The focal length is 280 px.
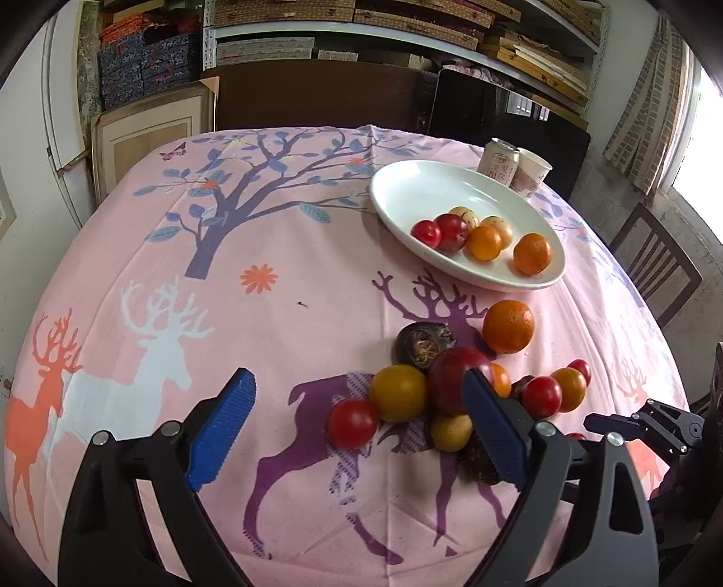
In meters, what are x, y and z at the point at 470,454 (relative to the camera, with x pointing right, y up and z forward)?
(0.069, -0.096, 0.141)

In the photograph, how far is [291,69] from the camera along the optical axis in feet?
2.528

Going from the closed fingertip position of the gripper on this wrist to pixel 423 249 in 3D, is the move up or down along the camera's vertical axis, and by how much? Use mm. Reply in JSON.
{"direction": "up", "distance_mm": 76}

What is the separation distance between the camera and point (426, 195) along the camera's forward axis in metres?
0.350

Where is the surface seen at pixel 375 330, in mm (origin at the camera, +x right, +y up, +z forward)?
(14, -25, 209)

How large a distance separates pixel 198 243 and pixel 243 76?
3.216ft

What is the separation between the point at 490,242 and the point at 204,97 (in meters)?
1.106

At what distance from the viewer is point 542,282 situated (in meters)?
0.247

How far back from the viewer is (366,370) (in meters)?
0.189

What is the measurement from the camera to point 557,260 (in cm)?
26.6

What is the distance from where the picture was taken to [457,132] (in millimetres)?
956

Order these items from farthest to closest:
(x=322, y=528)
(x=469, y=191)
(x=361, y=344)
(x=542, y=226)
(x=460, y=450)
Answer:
(x=469, y=191) > (x=542, y=226) > (x=361, y=344) > (x=460, y=450) > (x=322, y=528)

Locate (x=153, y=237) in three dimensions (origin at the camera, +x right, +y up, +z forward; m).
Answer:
(-0.225, 0.066, 0.241)

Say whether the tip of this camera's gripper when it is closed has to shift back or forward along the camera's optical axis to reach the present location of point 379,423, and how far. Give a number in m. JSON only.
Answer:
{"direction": "forward", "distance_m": 0.035}

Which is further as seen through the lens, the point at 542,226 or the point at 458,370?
the point at 542,226

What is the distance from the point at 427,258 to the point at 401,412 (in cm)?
14.2

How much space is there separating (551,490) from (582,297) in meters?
0.337

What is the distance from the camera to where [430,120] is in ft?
3.220

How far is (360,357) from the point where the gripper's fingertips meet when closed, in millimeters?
64

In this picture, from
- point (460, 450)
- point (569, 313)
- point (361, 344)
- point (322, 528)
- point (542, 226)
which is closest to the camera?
point (322, 528)

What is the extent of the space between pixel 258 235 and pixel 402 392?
204 mm

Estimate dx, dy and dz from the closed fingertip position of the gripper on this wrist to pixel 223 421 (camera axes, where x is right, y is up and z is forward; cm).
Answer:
(-4.7, -0.8, -4.9)

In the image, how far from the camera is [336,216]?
299 millimetres

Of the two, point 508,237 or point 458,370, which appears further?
point 508,237

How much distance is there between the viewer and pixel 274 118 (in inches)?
35.38

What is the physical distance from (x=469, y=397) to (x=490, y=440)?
2.5 centimetres

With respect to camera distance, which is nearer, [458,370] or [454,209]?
[458,370]
